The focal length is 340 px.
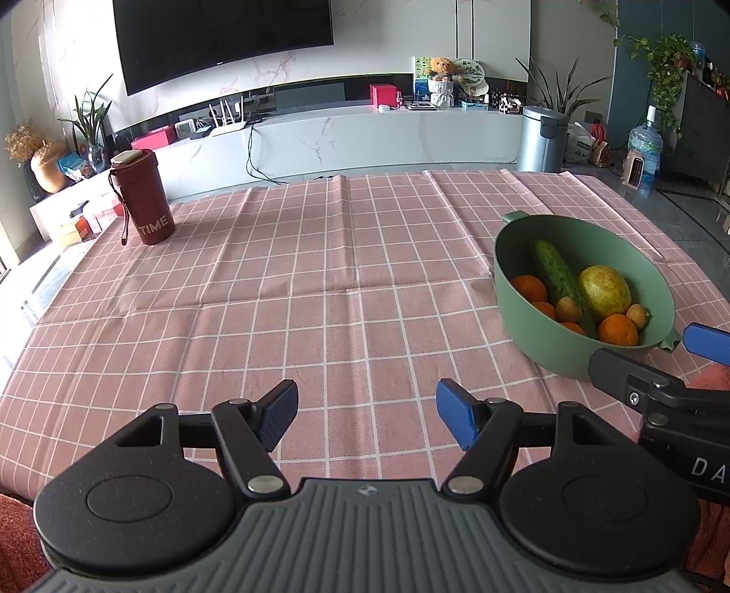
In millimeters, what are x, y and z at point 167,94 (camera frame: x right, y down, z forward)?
(-1180, -1241, 1472)

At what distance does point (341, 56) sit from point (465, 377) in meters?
1.901

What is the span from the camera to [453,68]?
1.546m

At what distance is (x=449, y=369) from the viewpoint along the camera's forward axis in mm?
299

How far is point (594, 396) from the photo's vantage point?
259 mm

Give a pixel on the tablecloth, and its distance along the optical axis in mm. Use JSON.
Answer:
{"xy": [320, 297], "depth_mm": 380}

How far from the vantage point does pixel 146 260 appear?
47.5 cm

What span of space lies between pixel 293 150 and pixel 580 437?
182.6 cm

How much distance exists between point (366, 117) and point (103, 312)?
1.575m

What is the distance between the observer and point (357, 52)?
1.509 meters

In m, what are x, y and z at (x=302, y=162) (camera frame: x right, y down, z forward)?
(-0.341, -0.756, 1.687)

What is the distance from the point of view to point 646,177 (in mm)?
1615

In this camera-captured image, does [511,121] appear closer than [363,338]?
No

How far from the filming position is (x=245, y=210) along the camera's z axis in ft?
1.836

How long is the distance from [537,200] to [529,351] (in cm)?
38.3

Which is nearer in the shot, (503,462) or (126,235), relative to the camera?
(503,462)

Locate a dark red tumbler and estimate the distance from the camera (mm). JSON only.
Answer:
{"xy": [143, 201], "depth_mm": 456}

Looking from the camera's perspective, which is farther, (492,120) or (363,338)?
(492,120)

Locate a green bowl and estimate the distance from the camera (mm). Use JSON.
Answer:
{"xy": [539, 347], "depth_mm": 257}

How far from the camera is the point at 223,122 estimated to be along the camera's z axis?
5.335ft
